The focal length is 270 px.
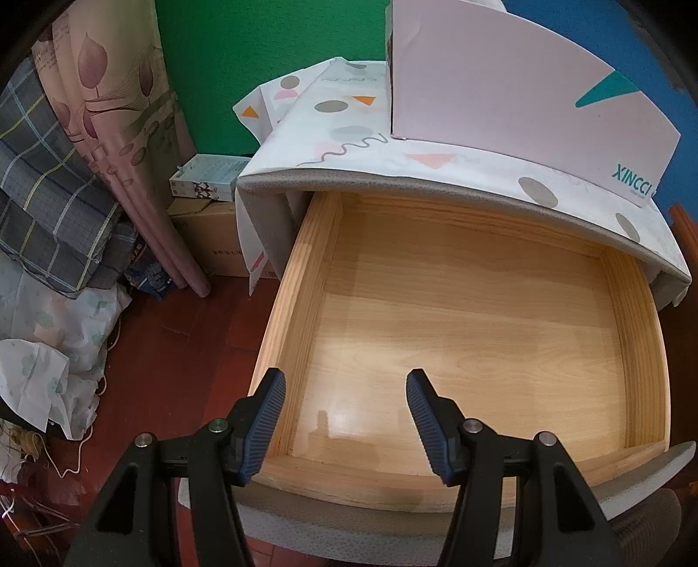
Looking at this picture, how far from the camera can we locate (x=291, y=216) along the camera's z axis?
0.735ft

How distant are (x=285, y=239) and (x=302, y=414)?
0.153 meters

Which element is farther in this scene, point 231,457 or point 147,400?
point 147,400

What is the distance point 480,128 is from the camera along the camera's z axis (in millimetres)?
148

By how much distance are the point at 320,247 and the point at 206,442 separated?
0.199 metres

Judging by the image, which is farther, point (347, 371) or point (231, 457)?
point (347, 371)

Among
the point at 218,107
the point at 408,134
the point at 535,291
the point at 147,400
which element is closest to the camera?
the point at 408,134

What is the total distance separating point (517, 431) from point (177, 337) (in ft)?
2.445

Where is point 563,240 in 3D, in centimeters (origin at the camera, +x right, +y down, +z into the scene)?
(29.8, -8.2, 26.8)

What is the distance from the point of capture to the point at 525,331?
236mm

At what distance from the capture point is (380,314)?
0.257 meters

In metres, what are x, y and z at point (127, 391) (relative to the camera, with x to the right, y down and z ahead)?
(-0.625, 0.262, 0.549)

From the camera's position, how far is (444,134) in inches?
6.26

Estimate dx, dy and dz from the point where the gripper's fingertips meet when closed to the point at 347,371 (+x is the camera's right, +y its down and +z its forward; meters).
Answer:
(0.002, 0.028, 0.101)

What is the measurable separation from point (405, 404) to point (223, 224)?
19.31 inches

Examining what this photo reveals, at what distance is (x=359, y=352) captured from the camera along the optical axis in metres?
0.240

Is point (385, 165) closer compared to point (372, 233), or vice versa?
point (385, 165)

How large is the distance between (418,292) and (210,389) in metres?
0.531

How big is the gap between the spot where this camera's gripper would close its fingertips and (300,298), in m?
0.085

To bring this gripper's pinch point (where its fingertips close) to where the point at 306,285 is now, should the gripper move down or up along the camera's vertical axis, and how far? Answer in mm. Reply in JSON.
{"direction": "up", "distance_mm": 47}

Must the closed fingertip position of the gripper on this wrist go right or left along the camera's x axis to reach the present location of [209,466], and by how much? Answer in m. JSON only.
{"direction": "left", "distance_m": 0.037}

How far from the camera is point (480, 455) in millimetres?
60

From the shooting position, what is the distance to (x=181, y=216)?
19.42 inches

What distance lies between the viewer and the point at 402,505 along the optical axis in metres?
0.117

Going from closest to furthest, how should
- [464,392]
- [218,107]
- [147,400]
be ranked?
[464,392] → [218,107] → [147,400]

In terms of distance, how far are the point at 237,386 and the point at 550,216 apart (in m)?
0.619

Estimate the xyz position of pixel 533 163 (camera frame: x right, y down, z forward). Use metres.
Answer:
(0.152, -0.110, 0.156)
